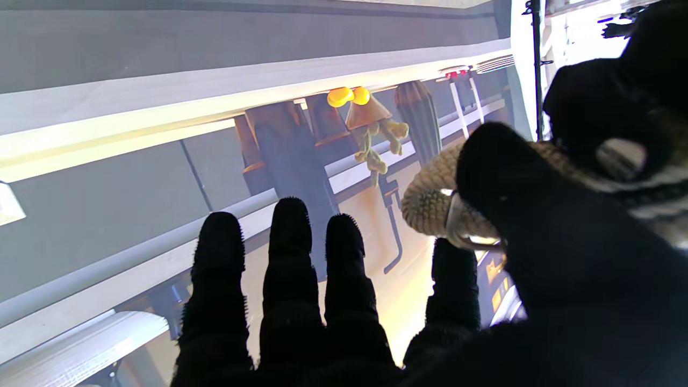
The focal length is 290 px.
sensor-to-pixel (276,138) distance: 38.8 centimetres
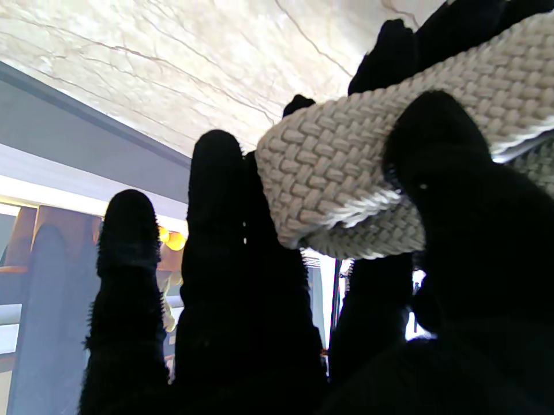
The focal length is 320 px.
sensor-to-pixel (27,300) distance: 30.9 centimetres
